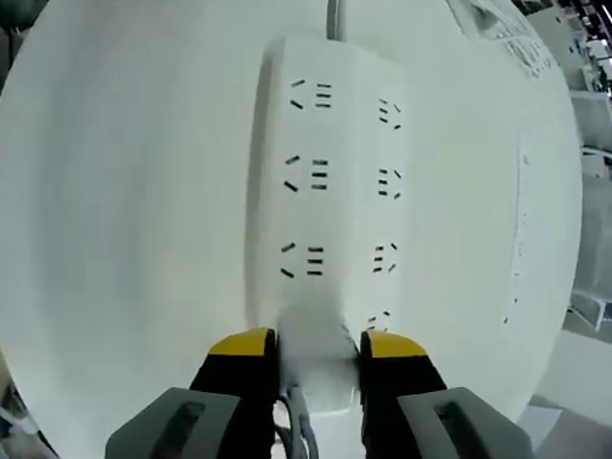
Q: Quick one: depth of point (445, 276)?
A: 209 millimetres
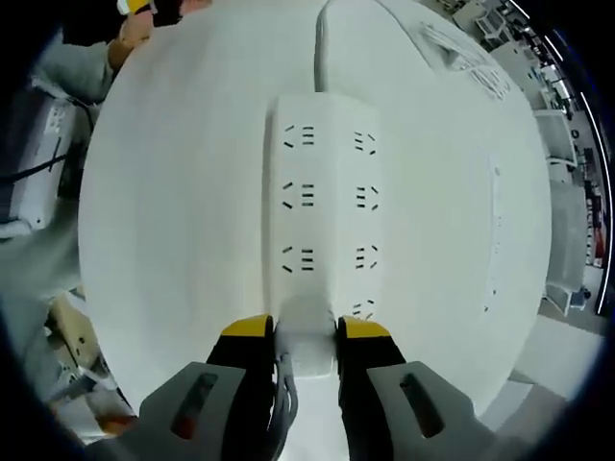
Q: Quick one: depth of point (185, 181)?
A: 152 millimetres
